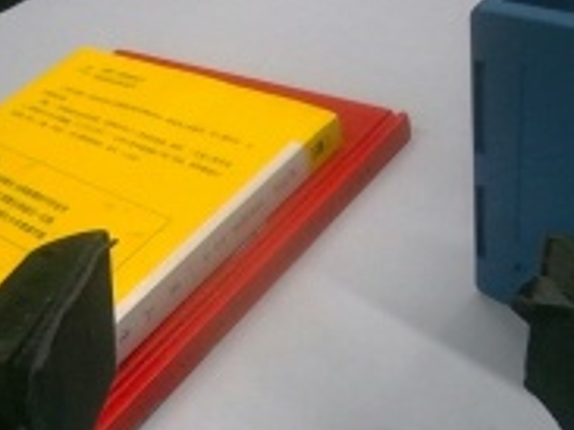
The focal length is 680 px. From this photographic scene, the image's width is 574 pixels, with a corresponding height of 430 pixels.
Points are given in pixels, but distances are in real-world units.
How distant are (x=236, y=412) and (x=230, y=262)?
50mm

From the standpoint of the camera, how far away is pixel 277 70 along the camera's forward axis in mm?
325

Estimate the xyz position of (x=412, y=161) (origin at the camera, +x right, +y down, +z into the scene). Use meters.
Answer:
(0.046, -0.020, 0.254)

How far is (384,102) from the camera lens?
0.942 feet

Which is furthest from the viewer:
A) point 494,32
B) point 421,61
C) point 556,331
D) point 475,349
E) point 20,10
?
point 20,10

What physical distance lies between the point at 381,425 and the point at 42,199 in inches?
5.41

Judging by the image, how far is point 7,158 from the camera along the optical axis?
0.845 feet

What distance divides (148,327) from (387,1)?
0.234 metres

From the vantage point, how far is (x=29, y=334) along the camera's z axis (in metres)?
0.068

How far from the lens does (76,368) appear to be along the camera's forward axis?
0.255ft

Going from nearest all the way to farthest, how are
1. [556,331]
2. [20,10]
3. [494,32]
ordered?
1. [556,331]
2. [494,32]
3. [20,10]

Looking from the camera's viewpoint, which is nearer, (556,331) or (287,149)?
(556,331)

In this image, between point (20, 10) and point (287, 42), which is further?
point (20, 10)

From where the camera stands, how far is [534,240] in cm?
17.2

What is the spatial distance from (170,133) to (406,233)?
0.303 ft

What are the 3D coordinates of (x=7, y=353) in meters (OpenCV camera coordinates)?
(-0.027, 0.013, 0.064)

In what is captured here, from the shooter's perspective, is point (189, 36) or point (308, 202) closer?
point (308, 202)

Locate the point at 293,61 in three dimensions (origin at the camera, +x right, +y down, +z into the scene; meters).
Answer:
(0.003, -0.073, 0.329)

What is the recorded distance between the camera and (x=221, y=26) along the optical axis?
0.372m

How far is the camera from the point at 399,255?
22.0 centimetres

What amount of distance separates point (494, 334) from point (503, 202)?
40mm

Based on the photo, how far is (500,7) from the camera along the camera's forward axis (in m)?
0.142

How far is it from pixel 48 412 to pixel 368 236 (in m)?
0.169
